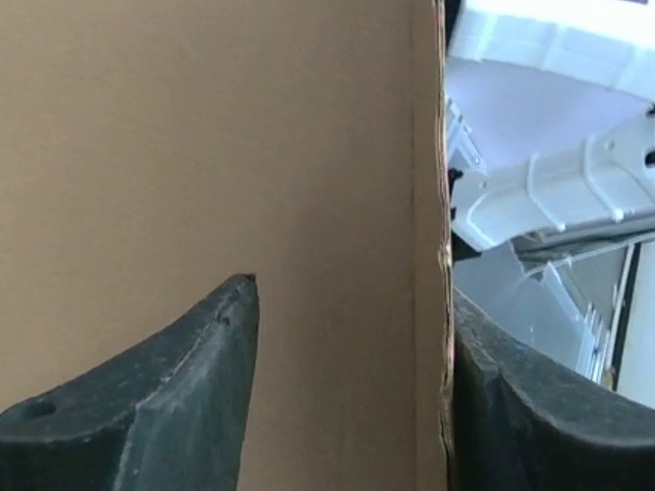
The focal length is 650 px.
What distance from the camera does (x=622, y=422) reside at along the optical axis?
0.221 feet

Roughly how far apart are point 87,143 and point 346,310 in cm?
8.7

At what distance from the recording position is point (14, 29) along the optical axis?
192mm

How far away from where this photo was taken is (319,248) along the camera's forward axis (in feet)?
0.546

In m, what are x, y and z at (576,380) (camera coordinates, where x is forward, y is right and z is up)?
(0.088, 0.034, -0.018)

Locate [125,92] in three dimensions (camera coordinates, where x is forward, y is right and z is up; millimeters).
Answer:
(183, -57, 43)

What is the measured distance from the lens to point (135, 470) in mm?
69

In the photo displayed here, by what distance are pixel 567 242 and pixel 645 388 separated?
2.176 metres

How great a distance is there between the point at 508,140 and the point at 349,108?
0.783 metres

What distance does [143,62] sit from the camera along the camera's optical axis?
0.183m

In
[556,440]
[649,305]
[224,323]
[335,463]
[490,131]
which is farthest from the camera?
[649,305]

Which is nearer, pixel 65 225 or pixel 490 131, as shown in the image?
pixel 65 225

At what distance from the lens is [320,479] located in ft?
0.512

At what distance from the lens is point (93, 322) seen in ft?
0.586

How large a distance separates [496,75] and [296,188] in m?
0.736

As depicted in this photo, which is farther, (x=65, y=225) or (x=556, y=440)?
(x=65, y=225)

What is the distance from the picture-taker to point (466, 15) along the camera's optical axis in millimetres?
386

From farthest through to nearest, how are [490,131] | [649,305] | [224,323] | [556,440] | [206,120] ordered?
[649,305] > [490,131] > [206,120] > [224,323] > [556,440]

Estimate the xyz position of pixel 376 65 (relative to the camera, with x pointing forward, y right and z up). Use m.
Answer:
(0.166, 0.013, 0.047)

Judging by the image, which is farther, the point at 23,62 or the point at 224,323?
the point at 23,62

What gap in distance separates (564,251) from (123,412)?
3.093 ft

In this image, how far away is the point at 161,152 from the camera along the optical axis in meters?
0.179

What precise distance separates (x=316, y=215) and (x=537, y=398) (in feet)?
0.317
